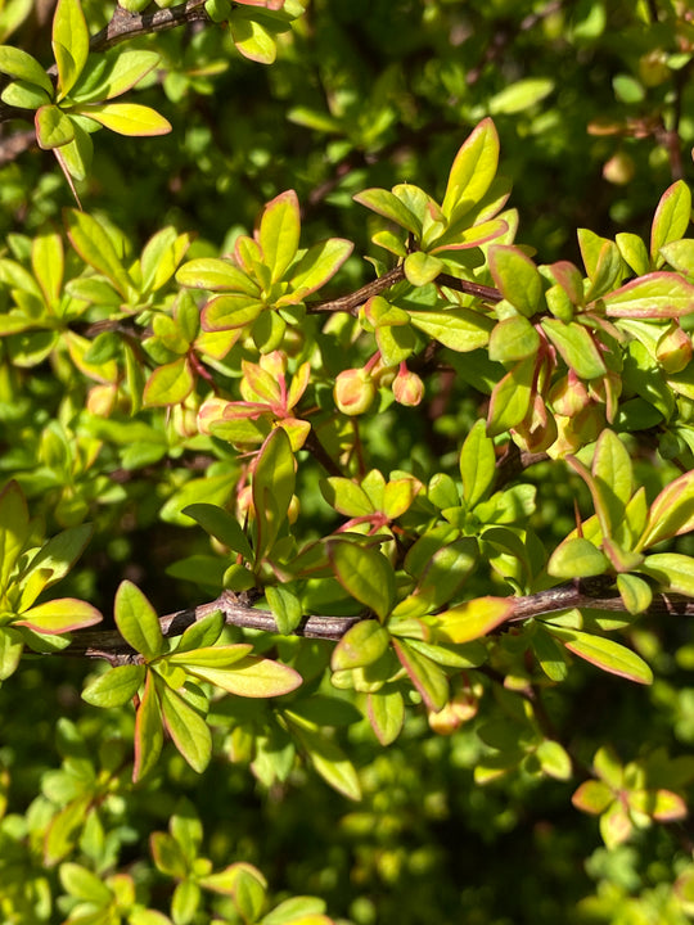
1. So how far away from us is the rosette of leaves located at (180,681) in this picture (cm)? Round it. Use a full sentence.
The rosette of leaves located at (180,681) has a depth from the camera of 23 centimeters.
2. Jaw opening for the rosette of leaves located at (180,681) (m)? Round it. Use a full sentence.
A gripper closing on the rosette of leaves located at (180,681) needs an opening of about 0.03 meters.
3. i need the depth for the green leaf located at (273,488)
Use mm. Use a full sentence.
The green leaf located at (273,488) appears at a camera distance of 235 millimeters.
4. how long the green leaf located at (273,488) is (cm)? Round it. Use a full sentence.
The overall length of the green leaf located at (273,488) works out to 2 centimeters.
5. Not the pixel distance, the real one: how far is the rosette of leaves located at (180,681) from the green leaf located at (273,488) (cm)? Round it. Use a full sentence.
The distance from the rosette of leaves located at (180,681) to the green leaf located at (273,488) is 4 centimeters.
